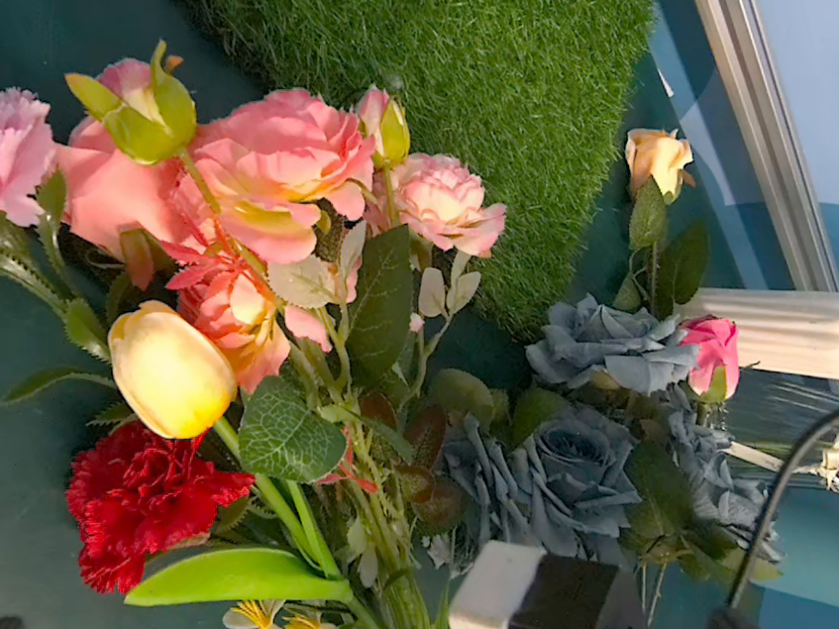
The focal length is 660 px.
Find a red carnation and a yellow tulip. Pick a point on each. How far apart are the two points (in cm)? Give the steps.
Red carnation: at (140, 497), depth: about 22.2 cm
Yellow tulip: at (167, 369), depth: about 20.3 cm
Difference in the image plane: about 4.6 cm
Depth difference = 22.2 - 20.3 = 1.9 cm
Straight-line distance = sqrt(difference in the image plane^2 + depth difference^2) = sqrt(4.6^2 + 1.9^2) = 5.0 cm
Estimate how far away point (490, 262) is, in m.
0.391
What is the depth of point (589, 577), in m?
0.177
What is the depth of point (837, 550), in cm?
63.1
